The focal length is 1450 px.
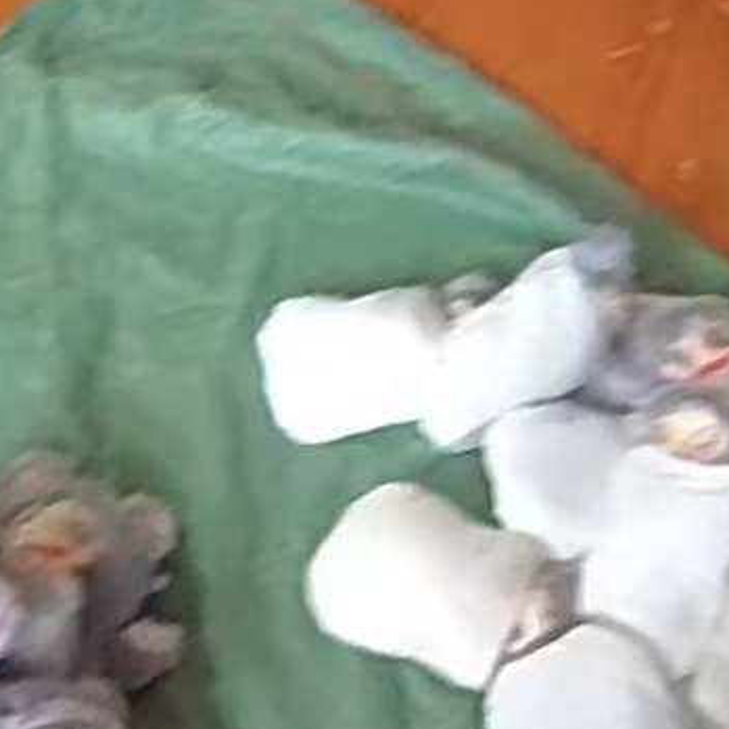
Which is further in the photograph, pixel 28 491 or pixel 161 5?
pixel 161 5

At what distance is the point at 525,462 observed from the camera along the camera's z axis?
972mm

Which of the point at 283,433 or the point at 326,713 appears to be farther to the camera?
the point at 283,433

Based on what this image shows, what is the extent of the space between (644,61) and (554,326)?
40.9 centimetres

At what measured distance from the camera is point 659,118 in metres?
1.274

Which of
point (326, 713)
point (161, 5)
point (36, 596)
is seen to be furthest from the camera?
point (161, 5)

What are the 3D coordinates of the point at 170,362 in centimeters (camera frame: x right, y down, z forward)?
(-14.2, -0.1, 106.2)

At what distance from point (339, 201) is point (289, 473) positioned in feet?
0.805

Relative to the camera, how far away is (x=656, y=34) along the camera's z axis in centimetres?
128.9

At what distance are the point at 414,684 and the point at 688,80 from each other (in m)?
0.623

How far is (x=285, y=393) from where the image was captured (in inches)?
40.85

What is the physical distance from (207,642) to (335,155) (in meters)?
0.402

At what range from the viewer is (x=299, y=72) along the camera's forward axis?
47.50 inches

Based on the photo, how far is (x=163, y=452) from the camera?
40.15 inches

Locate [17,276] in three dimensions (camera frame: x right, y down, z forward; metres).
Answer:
(-0.261, -0.066, 1.089)

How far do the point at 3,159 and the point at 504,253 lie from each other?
401mm

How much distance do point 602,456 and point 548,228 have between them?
9.62 inches

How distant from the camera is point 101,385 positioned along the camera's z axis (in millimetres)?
1055

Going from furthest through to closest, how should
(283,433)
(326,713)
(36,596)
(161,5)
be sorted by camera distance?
1. (161,5)
2. (283,433)
3. (326,713)
4. (36,596)

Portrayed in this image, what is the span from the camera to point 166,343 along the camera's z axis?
3.520ft

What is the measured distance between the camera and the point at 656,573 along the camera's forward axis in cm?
90.3

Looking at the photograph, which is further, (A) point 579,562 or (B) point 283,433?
(B) point 283,433

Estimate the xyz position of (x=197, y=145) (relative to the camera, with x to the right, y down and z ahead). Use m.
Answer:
(-0.133, -0.174, 1.153)
